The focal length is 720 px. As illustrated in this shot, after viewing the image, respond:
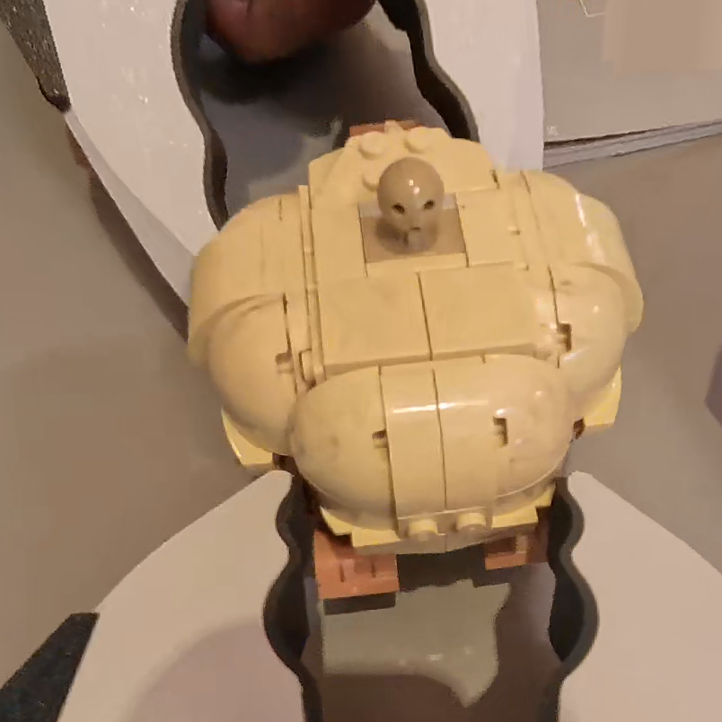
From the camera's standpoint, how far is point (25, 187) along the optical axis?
0.240m

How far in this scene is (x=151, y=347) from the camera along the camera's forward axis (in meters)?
0.202

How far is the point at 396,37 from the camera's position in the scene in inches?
10.19

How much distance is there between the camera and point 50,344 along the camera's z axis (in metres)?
0.207

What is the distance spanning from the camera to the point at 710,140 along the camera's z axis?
217mm

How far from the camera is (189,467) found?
181 mm
